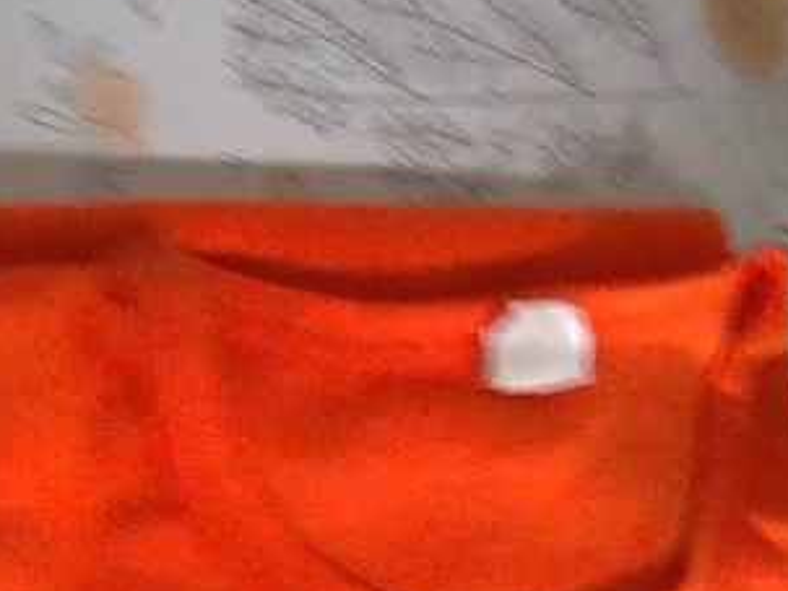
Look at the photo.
To get to the orange cloth at [180, 480] in this view, which way must the small white tag slide, left or right?
left
If the robot picked up the small white tag, which way would it have to carry it in the image to reach the orange cloth at [180, 480], down or up?
down
Does the small white tag span more than 5 cm in width?
no
